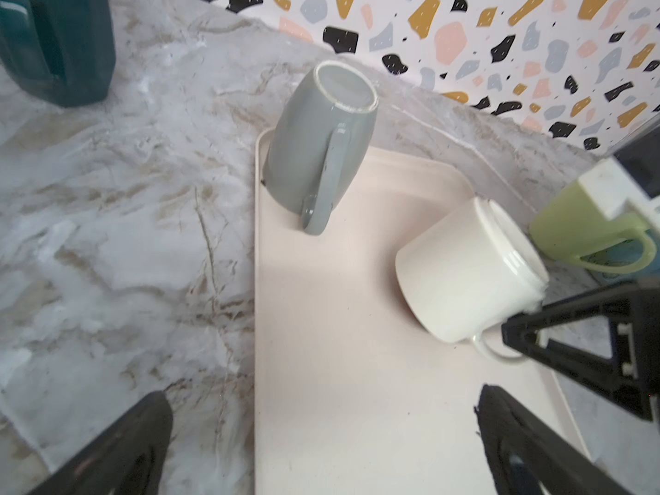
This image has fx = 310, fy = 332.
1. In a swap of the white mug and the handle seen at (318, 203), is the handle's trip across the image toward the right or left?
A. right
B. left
A
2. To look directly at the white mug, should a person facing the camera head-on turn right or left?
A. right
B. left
B
